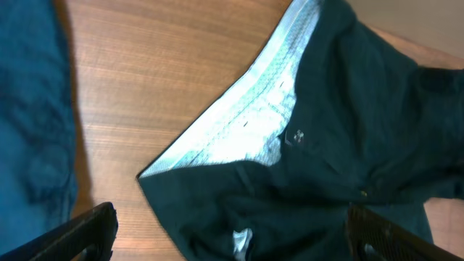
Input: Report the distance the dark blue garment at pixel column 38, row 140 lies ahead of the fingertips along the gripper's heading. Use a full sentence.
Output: The axial distance from the jaws to the dark blue garment at pixel column 38, row 140 is 4.6 inches.
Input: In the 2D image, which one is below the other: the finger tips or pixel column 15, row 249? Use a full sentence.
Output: In the 2D image, pixel column 15, row 249 is below the finger tips.
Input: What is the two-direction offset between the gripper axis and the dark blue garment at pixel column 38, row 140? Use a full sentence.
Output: Aligning the claw with the dark blue garment at pixel column 38, row 140 in the end effector's frame takes 7.0 inches to the left and 1.1 inches down.
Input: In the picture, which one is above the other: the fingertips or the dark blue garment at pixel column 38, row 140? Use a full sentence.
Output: In the picture, the dark blue garment at pixel column 38, row 140 is above the fingertips.
